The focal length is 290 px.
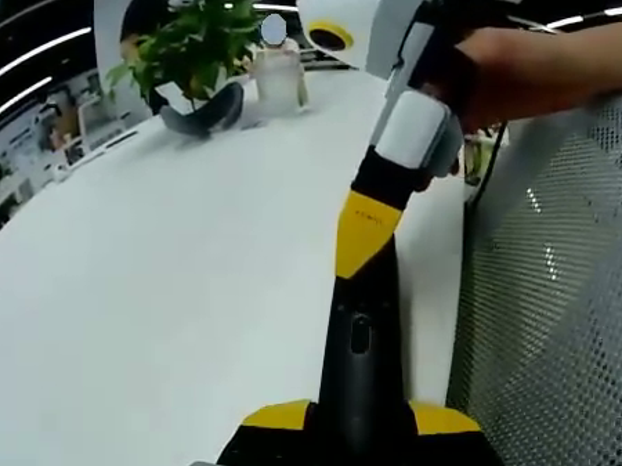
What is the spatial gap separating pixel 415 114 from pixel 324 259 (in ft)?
0.41

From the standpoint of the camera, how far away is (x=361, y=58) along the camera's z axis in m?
0.14

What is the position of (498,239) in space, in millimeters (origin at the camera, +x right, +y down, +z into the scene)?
(127, 3, 170)

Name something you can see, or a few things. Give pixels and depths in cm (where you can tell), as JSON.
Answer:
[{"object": "green plant", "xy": [190, 39], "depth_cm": 44.9}, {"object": "clear jar", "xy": [277, 73]}, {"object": "long black remote", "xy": [360, 343], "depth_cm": 12.0}, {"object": "white table", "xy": [155, 288], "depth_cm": 20.6}]

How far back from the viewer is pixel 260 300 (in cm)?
18.3

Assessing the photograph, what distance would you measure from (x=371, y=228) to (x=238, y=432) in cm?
10.0

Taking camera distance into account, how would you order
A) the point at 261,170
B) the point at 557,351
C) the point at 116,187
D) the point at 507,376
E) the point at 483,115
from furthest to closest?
the point at 116,187, the point at 261,170, the point at 483,115, the point at 507,376, the point at 557,351

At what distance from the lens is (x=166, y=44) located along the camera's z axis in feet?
1.49

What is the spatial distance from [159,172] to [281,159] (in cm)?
20.8

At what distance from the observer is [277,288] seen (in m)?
0.19

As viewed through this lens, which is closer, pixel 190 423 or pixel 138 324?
pixel 190 423

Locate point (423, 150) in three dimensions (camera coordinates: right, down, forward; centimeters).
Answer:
(4.4, -3.4, 10.8)

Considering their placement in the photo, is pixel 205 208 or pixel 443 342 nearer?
pixel 443 342

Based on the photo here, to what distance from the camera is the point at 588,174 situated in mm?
106

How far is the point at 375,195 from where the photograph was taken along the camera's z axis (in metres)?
0.12

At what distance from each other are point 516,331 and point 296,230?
0.18 metres

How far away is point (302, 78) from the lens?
537 millimetres

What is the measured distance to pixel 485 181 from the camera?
216 mm
